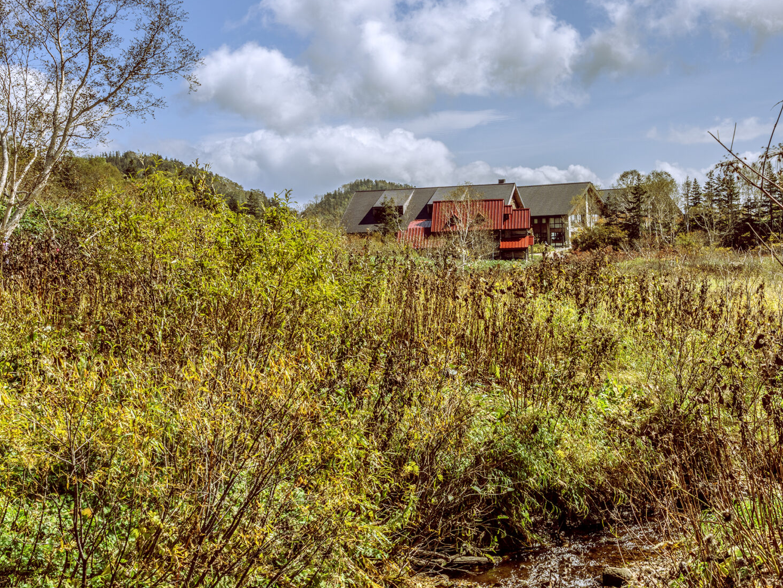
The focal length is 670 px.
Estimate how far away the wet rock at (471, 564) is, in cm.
475.0
